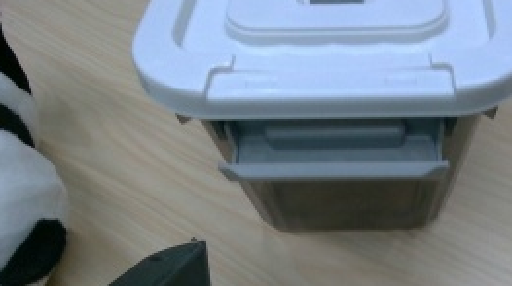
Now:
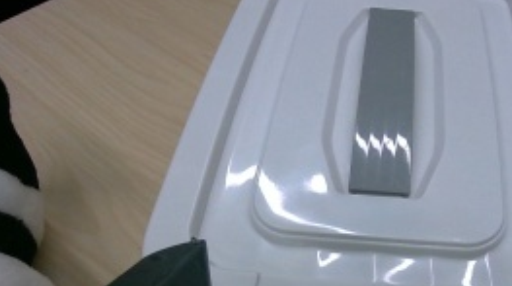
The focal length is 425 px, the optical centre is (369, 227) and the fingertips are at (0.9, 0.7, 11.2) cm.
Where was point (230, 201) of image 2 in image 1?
[207, 15]
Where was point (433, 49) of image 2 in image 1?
out of view
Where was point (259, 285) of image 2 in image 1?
[235, 63]
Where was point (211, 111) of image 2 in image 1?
out of view
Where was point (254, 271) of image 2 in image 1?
[229, 54]
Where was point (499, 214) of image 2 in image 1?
[440, 4]
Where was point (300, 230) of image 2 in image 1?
[269, 27]
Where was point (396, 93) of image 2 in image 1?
out of view
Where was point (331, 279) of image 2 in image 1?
[298, 60]
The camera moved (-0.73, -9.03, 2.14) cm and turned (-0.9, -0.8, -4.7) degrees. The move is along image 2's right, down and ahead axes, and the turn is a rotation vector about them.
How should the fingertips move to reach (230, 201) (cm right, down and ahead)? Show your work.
Match in image 1: (207, 15)
Lens distortion: small
Without the rotation = (207, 15) rotated by (0.9, 0.8, 4.7) degrees = (231, -5)
Disparity in y = -5 - 201 = -206 px
Pixels from centre = -5 - 227 = -232 px
Depth = (focal length * move down - pixels from centre * move ahead) / disparity = (425 * (-9.03) - (-232) * 2.14) / (-206) = (-3837.75 - (-496.48)) / (-206) = -3341.27 / (-206) = 16.2 cm
Right of the camera = (x - centre x) * depth / focal length = (230 - 369) * 16.2 / 425 = -5.3 cm
Down from the camera = (y - centre y) * depth / focal length = (201 - 227) * 16.2 / 425 = -1.0 cm
From the fingertips = (right, down, depth) - fingertips = (-5.3, -1.0, 16.2) - (0.9, 0.7, 11.2) = (-6.2, -1.7, 5.0) cm
Between the fingers? no
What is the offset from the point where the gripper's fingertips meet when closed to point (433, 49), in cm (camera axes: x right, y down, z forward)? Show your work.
Match in image 1: out of view, so can't triangulate
Depth ≈ 20.8 cm
Right of the camera = (x - centre x) * depth / focal length = (433 - 369) * 20.8 / 425 = 3.1 cm
Down from the camera = (y - centre y) * depth / focal length = (49 - 227) * 20.8 / 425 = -8.7 cm
From the fingertips = (right, down, depth) - fingertips = (3.1, -8.7, 20.8) - (0.9, 0.7, 11.2) = (2.2, -9.4, 9.6) cm
Between the fingers? no
